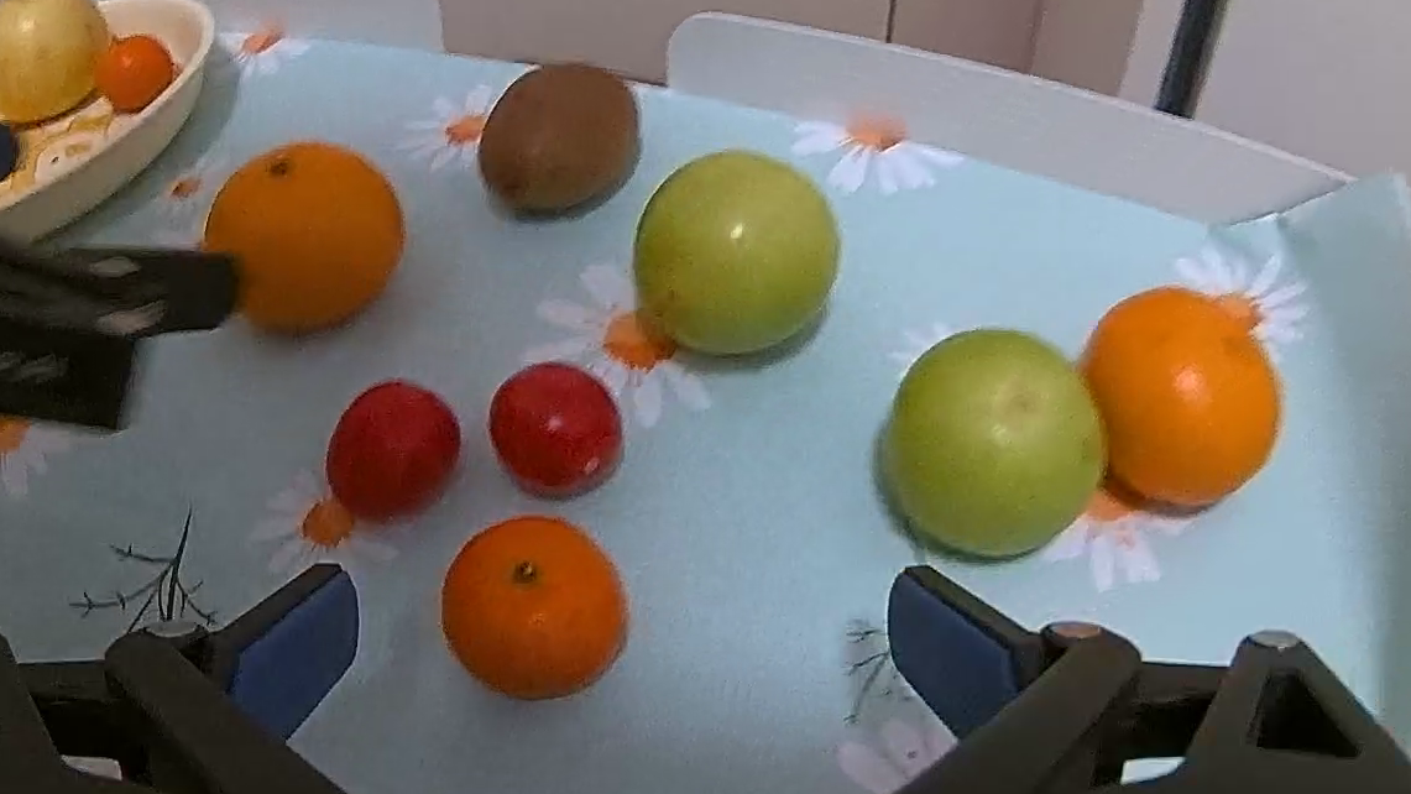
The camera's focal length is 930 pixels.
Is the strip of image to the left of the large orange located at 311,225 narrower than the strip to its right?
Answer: Yes
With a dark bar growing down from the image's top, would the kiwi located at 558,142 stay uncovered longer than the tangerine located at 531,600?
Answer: No
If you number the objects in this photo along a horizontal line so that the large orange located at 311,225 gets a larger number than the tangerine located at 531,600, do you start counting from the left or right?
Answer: Right
